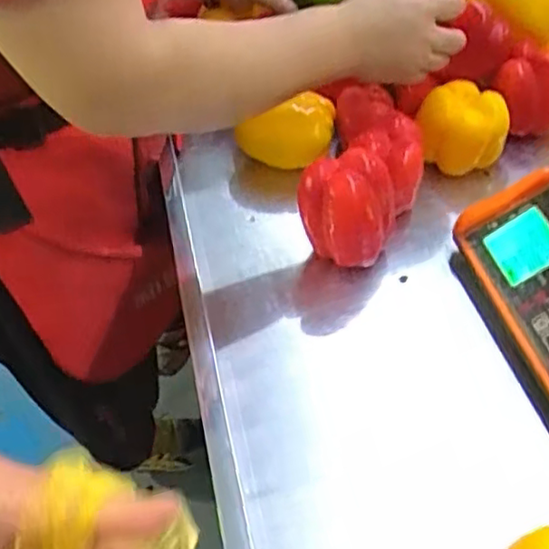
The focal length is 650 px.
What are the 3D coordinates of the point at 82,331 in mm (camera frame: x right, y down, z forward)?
(-209, 62, 713)

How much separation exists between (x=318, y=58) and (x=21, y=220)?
0.289m

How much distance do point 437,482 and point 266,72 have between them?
497 mm

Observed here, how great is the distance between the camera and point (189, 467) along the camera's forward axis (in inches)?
53.63

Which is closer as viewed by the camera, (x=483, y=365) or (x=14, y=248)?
(x=14, y=248)

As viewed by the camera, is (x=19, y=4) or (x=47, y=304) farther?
(x=47, y=304)

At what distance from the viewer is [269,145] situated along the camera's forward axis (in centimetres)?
70.3

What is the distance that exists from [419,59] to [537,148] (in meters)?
0.220

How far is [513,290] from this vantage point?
0.556 m

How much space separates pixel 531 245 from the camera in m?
0.558

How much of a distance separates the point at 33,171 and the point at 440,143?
407mm

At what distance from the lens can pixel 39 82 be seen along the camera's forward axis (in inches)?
17.87

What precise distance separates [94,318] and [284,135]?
0.936 ft

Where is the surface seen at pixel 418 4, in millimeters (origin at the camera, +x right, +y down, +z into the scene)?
(128, -242, 579)

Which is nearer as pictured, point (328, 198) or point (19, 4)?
point (19, 4)

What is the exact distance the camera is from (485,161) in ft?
2.281

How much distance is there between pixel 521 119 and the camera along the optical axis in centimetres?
73.8

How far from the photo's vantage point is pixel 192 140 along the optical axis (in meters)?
0.761

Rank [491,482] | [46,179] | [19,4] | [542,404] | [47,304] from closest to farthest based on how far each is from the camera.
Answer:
[19,4]
[542,404]
[46,179]
[47,304]
[491,482]

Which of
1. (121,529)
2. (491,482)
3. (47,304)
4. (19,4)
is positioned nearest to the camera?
(121,529)

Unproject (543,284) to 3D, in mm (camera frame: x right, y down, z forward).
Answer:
(224, 9, 542)

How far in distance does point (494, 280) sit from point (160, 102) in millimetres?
318

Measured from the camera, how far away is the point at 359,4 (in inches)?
22.60
